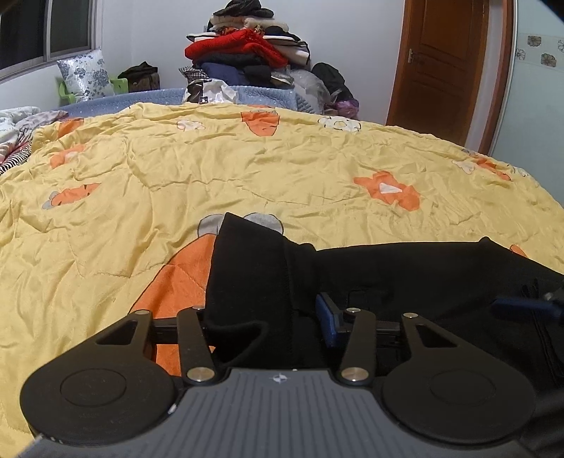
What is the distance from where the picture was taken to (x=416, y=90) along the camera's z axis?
1884 millimetres

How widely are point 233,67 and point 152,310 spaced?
1.680m

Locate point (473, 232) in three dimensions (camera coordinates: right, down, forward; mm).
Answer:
(248, -5, 266)

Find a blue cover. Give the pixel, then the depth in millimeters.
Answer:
(268, 95), 841 millimeters

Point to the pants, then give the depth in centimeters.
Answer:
(254, 268), 15.1 centimeters

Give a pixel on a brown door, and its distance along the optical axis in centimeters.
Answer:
(444, 63), 165.9 centimeters

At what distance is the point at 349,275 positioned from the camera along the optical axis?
186 millimetres

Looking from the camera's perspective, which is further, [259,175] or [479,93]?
[479,93]

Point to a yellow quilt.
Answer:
[247,169]

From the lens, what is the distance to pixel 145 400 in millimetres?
45

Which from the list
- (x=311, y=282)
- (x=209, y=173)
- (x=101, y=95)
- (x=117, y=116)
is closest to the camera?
(x=311, y=282)

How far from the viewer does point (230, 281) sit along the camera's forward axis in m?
0.138

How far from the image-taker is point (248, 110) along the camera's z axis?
58.0 cm

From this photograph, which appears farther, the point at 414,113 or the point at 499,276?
the point at 414,113

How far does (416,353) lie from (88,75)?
7.585 feet

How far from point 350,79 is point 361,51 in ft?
0.970

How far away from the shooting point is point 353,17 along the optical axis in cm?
161.2

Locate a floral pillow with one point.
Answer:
(86, 76)

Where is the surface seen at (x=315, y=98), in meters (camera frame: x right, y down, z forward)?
(0.263, -0.994, 1.699)

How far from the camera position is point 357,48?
1787 mm

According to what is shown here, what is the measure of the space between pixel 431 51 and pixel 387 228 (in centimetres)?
250.5

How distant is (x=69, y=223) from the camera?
220mm
